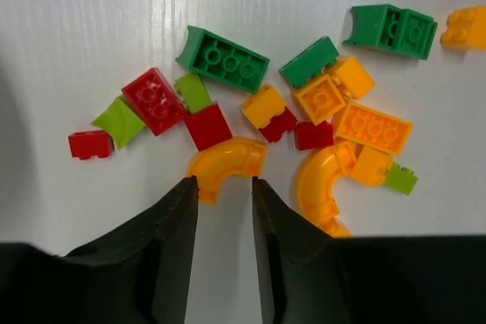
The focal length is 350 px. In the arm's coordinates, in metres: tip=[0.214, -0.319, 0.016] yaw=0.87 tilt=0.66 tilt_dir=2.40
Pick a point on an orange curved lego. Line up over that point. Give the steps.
Orange curved lego: at (240, 155)
Spot straight below the gripper: (223, 182)
Error right in the picture ~ 0.007 m
Error up in the picture ~ 0.013 m
Picture right, in the arm's axes = (cos(yaw), sin(yaw)) = (cos(0.87), sin(0.87)) = (0.645, 0.764)
Picture up, in the arm's axes = (-sin(yaw), cos(yaw)) = (-0.764, 0.645)
Move = error right * picture right + error up * picture up = 0.007 * (0.645, 0.764) + 0.013 * (-0.764, 0.645) = (-0.005, 0.014) m
Goal = tip + move = (0.214, -0.319) + (-0.005, 0.014) = (0.209, -0.305) m
Length of the move = sqrt((-0.005)**2 + 0.014**2) = 0.015 m
Lined up before the move (within 0.02 m)? 0.015 < 0.02, so yes
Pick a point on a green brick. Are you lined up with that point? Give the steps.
Green brick: at (209, 55)
Spot straight below the gripper: (223, 182)
Error right in the picture ~ -0.005 m
Error up in the picture ~ 0.055 m
Picture right, in the arm's axes = (cos(yaw), sin(yaw)) = (cos(0.87), sin(0.87)) = (0.645, 0.764)
Picture up, in the arm's axes = (-sin(yaw), cos(yaw)) = (-0.764, 0.645)
Move = error right * picture right + error up * picture up = -0.005 * (0.645, 0.764) + 0.055 * (-0.764, 0.645) = (-0.045, 0.032) m
Goal = tip + move = (0.214, -0.319) + (-0.045, 0.032) = (0.169, -0.287) m
Length of the move = sqrt((-0.045)**2 + 0.032**2) = 0.055 m
Lined up (within 0.02 m)? 0.055 >= 0.02, so no
